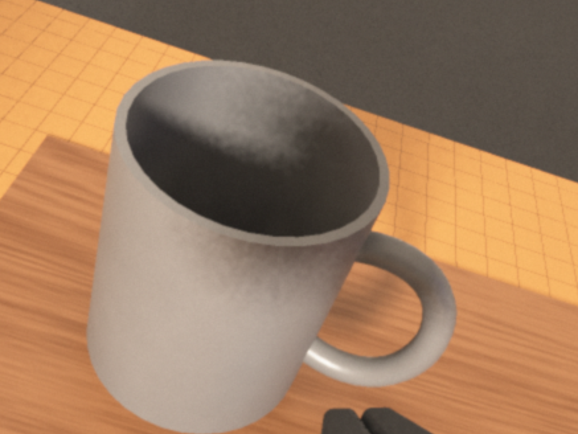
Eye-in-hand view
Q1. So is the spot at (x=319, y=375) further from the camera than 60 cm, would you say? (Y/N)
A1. N

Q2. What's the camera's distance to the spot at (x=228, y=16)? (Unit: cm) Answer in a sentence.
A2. In camera coordinates, the spot at (x=228, y=16) has a depth of 237.1 cm.

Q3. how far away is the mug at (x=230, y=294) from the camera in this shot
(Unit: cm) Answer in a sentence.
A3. In this image, the depth of the mug at (x=230, y=294) is roughly 17.9 cm.

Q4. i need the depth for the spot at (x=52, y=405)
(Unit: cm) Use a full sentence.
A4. The distance between the camera and the spot at (x=52, y=405) comes out to 22.2 cm.

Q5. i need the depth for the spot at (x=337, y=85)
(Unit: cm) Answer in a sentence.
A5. By my estimate, the spot at (x=337, y=85) is 224.9 cm from the camera.

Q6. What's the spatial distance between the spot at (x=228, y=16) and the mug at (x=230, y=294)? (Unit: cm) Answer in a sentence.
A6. A straight line from the spot at (x=228, y=16) to the mug at (x=230, y=294) would be 231.0 cm long.

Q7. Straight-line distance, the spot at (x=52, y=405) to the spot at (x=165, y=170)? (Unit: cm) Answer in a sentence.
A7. Between the spot at (x=52, y=405) and the spot at (x=165, y=170), the distance is 8.5 cm.

